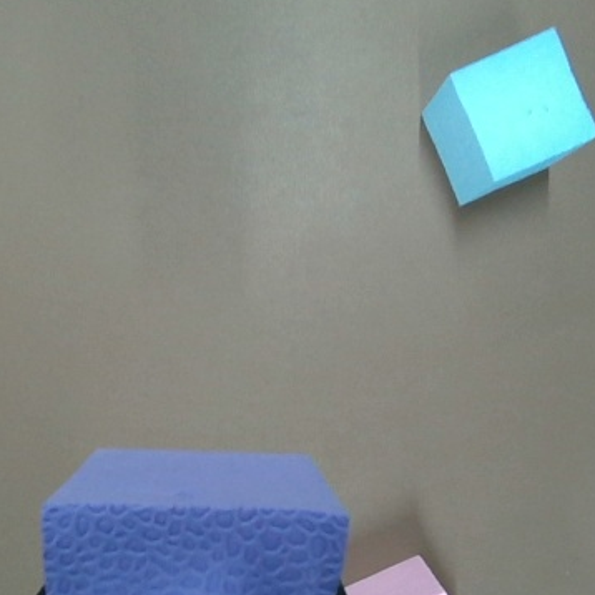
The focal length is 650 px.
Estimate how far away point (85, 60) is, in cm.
39.2
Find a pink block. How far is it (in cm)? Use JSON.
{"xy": [404, 594], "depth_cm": 36.0}
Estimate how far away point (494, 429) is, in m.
0.396
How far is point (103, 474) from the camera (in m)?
0.142
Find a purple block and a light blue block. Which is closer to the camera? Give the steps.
Purple block: pixel (193, 564), depth: about 12.6 cm
Light blue block: pixel (507, 115), depth: about 33.0 cm
Comparison: 12.6 < 33.0
Closer to the camera: purple block
